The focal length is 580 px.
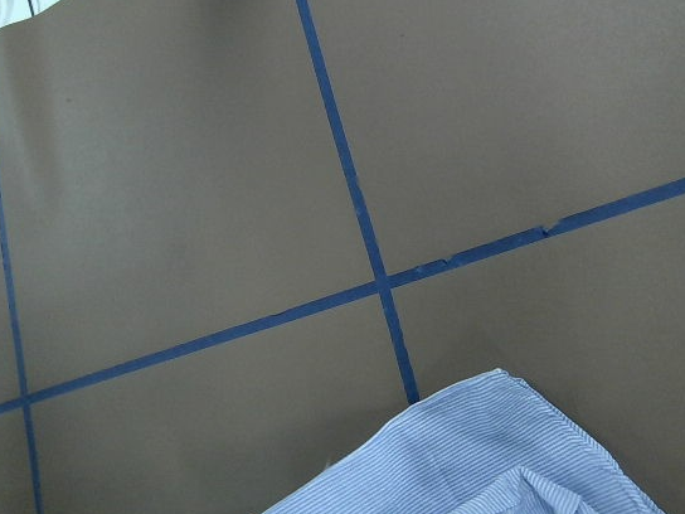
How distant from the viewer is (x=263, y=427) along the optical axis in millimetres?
483

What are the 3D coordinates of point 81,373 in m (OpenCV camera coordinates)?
(-0.250, 0.112, 0.572)

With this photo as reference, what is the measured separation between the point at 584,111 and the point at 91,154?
18.22 inches

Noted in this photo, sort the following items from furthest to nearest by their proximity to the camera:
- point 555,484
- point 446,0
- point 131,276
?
point 131,276 → point 446,0 → point 555,484

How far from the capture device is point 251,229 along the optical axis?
504 millimetres

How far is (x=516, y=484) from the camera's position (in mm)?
366

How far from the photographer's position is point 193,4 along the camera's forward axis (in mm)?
553

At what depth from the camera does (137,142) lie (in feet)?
1.863

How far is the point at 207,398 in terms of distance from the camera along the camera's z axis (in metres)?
0.509

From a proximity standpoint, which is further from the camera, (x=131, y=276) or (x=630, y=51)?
(x=131, y=276)

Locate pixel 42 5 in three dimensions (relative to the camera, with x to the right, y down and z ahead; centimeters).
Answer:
(-40.8, -34.2, 80.2)

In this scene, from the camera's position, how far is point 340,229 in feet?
1.537

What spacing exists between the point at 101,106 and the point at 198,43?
4.95 inches

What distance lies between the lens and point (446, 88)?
440 millimetres

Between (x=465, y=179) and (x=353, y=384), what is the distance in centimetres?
17.9

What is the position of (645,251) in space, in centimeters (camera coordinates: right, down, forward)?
(19.9, -0.4, 37.4)

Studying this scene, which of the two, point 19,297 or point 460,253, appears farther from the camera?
point 19,297

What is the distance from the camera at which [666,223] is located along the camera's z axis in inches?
14.58

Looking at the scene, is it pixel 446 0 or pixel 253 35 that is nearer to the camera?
pixel 446 0

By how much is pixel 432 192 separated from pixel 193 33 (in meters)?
0.286

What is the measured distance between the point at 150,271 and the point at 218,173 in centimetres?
11.3

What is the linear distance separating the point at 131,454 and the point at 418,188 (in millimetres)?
352

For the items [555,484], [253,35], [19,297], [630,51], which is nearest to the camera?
[555,484]
